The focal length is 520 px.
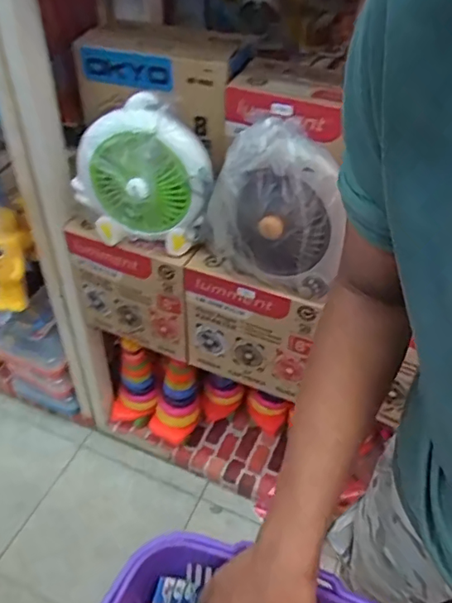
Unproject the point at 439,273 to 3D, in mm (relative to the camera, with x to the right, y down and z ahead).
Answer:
(118, -15, 294)

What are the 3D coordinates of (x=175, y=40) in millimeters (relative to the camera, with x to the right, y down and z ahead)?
(-98, -510, 1043)

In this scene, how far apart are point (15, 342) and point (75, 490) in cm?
46.1

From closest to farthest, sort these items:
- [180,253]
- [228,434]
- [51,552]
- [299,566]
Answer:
[299,566] → [180,253] → [51,552] → [228,434]

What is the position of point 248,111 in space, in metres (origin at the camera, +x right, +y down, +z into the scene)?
(0.038, -0.317, 0.888)

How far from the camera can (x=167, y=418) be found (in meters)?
1.45

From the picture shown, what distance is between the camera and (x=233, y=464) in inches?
58.69

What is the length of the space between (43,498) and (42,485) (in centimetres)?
3.8

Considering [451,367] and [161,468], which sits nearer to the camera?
[451,367]

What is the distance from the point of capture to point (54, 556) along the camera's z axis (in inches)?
52.38

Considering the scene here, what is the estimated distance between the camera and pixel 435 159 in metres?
0.27

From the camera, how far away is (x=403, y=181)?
0.947ft

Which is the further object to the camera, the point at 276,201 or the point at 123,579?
the point at 276,201

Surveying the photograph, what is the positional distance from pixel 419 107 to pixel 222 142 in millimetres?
732

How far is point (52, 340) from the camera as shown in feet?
4.75

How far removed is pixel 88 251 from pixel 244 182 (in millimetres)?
390

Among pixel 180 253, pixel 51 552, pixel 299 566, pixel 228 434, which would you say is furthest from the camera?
pixel 228 434

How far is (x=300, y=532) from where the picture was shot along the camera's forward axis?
1.401 ft

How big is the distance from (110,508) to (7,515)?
0.28 m

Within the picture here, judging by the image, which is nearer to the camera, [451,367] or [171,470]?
[451,367]

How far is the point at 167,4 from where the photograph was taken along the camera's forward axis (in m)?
1.04

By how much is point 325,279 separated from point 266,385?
317 mm

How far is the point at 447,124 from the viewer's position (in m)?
0.26
